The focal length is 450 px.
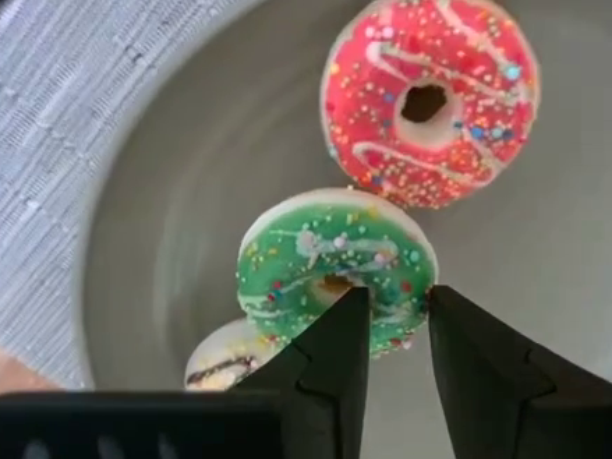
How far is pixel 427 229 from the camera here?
0.403 feet

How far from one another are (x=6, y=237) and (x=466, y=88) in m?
0.143

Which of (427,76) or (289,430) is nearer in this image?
(289,430)

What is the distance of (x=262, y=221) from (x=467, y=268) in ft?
0.196

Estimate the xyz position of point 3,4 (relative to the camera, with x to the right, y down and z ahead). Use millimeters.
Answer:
(-79, -59, 129)

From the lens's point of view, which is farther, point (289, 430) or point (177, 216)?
point (177, 216)

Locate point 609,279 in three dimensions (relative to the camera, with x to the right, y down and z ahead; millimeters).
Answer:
(88, 15, 120)

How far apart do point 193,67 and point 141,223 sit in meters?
0.049

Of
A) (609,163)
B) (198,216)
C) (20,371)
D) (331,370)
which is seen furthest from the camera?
(20,371)

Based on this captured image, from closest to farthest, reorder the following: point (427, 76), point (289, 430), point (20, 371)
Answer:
point (289, 430) < point (427, 76) < point (20, 371)

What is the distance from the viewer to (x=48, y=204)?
0.476 ft

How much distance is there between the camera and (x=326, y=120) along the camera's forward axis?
10.0 cm

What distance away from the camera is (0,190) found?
0.146 meters

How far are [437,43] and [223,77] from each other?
6.2 centimetres

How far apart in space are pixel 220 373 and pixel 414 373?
0.058m

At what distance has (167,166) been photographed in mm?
136

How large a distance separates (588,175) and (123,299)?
14.3 centimetres

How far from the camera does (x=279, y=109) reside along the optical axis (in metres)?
0.125

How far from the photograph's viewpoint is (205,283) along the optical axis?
0.143 m

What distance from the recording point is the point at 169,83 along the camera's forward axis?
128mm

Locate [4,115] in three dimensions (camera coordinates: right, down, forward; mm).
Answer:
(-84, -32, 138)

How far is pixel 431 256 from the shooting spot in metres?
0.103

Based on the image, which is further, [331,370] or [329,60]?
[329,60]
